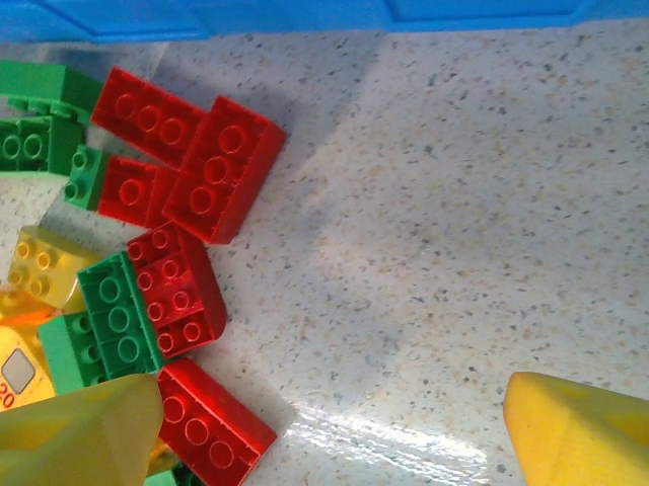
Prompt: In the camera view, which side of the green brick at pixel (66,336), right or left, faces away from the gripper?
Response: left

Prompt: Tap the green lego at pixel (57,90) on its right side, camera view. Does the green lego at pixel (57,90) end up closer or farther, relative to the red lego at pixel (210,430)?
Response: farther

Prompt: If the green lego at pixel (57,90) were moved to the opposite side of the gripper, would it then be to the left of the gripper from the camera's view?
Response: no

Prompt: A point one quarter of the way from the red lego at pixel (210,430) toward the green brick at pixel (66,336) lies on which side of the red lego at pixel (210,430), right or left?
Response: left

